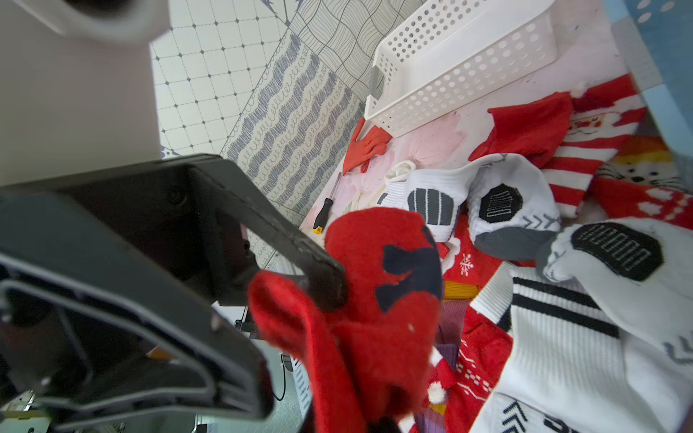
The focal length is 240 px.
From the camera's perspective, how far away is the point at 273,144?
24.28 inches

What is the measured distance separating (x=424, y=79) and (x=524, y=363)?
1.623 ft

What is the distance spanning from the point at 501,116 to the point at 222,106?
533 mm

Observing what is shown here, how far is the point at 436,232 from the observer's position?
28.9 centimetres

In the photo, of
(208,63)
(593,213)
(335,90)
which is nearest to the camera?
(593,213)

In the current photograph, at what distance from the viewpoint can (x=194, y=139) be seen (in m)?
0.545

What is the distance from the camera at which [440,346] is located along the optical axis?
11.39 inches

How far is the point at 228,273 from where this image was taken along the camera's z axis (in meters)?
0.120

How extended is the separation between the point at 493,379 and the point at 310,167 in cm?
57.8

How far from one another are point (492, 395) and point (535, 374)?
0.051 m

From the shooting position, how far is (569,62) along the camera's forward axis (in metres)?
0.312

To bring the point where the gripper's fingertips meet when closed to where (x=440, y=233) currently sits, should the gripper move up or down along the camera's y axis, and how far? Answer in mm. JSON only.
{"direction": "up", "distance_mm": 27}

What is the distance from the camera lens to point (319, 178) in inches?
27.97

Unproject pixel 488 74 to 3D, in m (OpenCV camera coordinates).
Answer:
(0.211, -0.186, 0.351)

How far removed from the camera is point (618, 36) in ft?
0.671

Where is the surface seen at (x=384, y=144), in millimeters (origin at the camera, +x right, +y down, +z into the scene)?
(89, -134, 516)

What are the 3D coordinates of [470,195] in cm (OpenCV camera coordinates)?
(16.4, -1.9, 31.2)

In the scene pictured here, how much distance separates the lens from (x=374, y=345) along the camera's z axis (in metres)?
0.072

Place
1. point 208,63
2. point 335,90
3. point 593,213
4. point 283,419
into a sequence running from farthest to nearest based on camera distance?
1. point 335,90
2. point 208,63
3. point 283,419
4. point 593,213

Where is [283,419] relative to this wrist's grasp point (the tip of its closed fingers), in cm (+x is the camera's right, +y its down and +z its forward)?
(-11.2, 31.3, 36.0)

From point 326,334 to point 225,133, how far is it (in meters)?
0.598

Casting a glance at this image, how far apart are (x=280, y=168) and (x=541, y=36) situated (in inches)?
21.69

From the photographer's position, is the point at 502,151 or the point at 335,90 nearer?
the point at 502,151

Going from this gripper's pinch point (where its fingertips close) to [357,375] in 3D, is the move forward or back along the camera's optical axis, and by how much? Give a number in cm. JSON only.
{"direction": "back", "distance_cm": 2.8}

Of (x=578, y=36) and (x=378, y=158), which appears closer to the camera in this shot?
(x=578, y=36)

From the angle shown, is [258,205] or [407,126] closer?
[258,205]

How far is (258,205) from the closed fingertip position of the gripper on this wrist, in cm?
6.4
